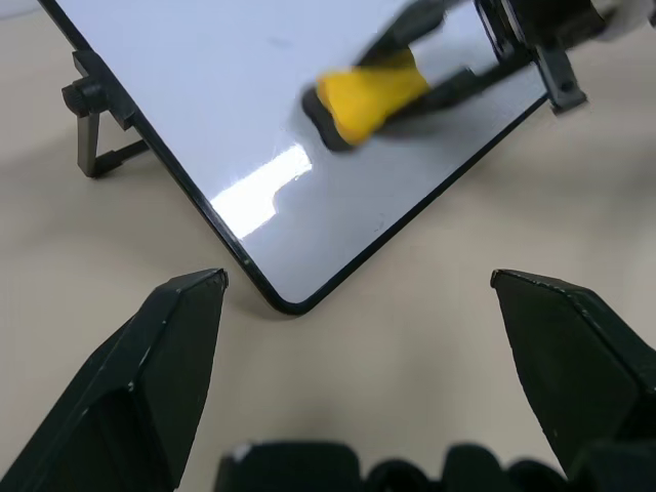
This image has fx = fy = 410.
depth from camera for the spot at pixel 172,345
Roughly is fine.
0.07 m, roughly.
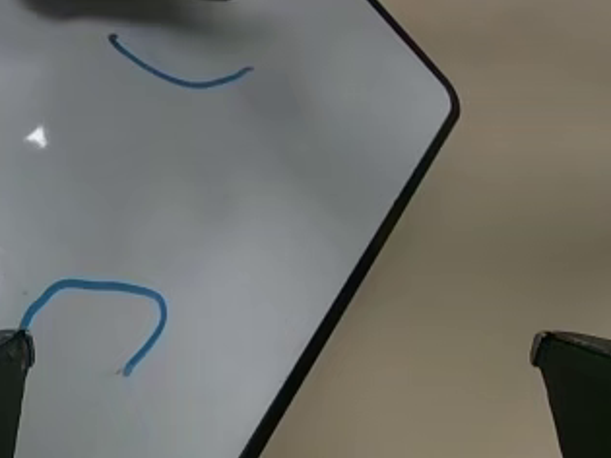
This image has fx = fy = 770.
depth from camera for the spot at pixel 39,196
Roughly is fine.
0.18 m, roughly.
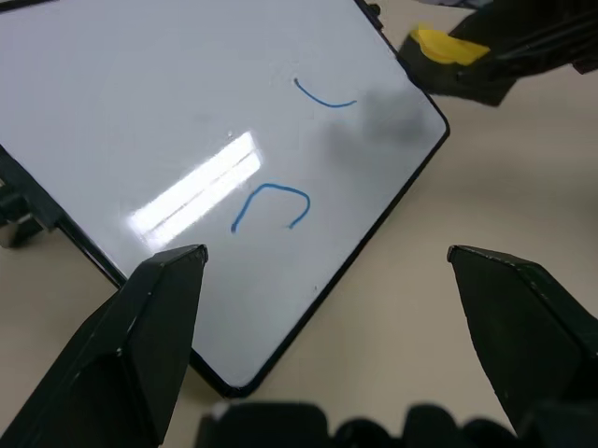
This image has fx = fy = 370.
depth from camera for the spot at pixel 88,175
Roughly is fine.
0.16 m, roughly.
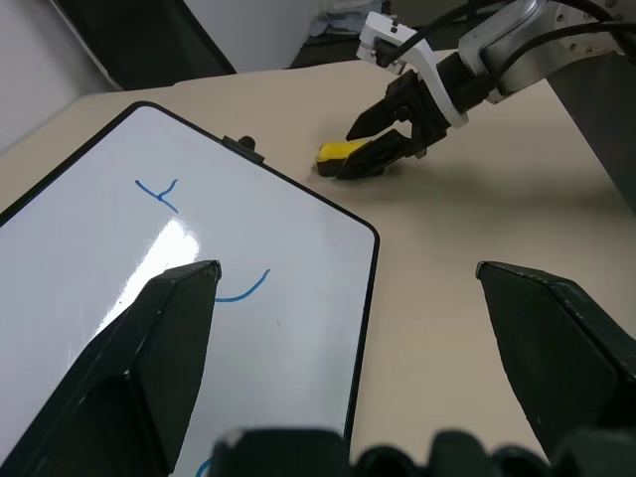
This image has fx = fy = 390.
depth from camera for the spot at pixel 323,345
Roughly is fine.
0.24 m, roughly.
